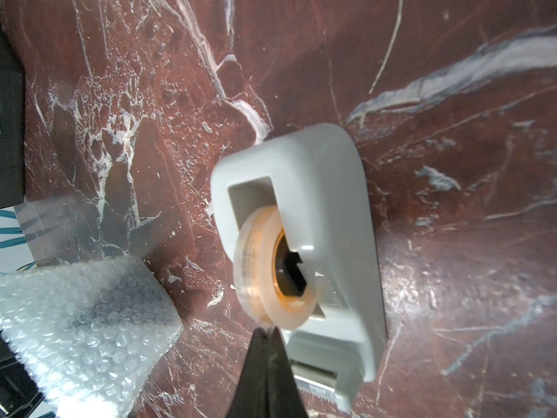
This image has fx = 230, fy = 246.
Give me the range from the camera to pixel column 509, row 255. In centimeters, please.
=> 9.7 cm.
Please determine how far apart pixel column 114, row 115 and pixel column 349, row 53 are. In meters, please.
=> 0.218 m.
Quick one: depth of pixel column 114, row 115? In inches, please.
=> 8.4 in.
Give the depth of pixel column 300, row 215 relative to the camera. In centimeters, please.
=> 8.2 cm.
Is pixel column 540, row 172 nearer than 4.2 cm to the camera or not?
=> No.
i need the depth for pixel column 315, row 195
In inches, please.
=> 3.1 in.
